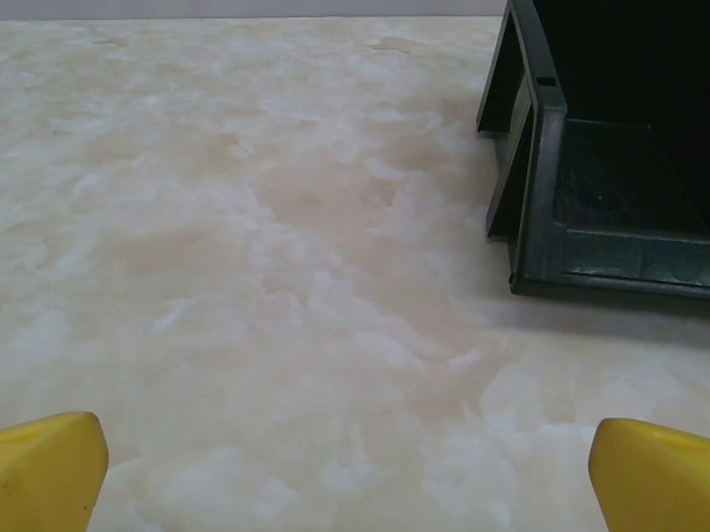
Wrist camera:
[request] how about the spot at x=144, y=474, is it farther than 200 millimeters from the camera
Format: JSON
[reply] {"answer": false}
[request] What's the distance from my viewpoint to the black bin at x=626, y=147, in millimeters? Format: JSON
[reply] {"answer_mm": 288}
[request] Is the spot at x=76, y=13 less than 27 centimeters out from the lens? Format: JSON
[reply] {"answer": false}
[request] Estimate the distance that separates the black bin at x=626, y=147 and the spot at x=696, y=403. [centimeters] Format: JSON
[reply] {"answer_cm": 16.4}
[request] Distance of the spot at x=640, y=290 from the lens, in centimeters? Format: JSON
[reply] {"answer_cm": 17.3}
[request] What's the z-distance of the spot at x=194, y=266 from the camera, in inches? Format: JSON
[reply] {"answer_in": 8.5}
